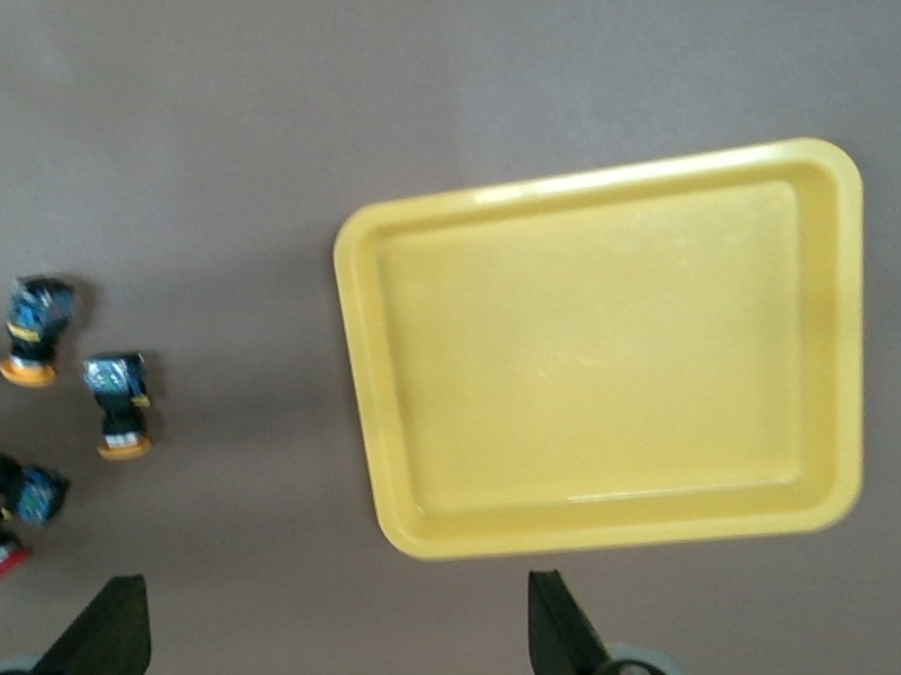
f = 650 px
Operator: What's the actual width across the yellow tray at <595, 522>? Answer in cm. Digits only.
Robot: 33.3
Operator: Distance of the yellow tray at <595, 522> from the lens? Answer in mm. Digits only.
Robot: 470
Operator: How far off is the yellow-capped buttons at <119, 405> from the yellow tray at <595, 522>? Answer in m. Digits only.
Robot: 0.368
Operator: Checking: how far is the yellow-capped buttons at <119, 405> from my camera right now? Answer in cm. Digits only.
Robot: 49.5
